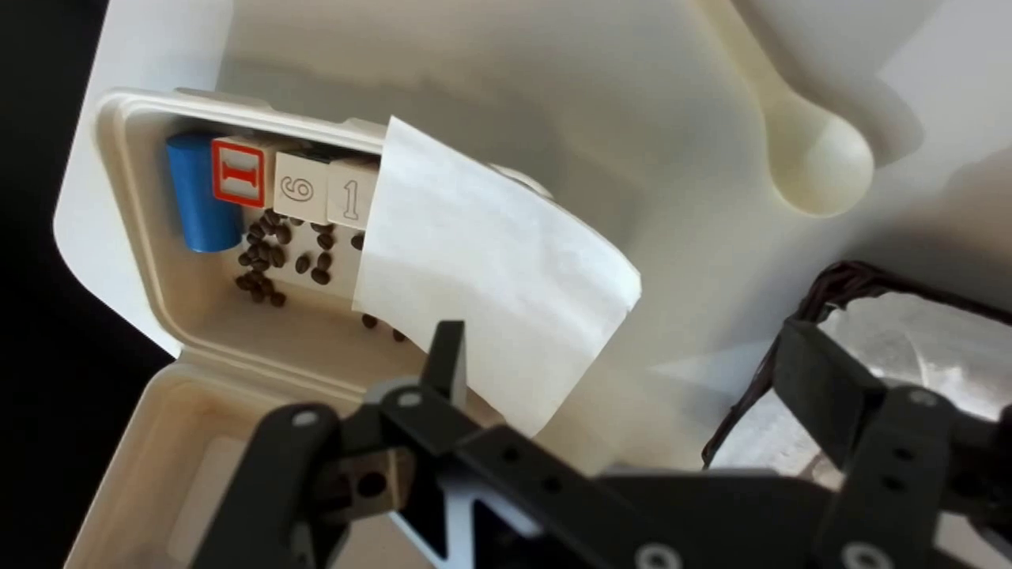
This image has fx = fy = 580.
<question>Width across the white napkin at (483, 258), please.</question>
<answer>The width across the white napkin at (483, 258) works out to 12.4cm.</answer>
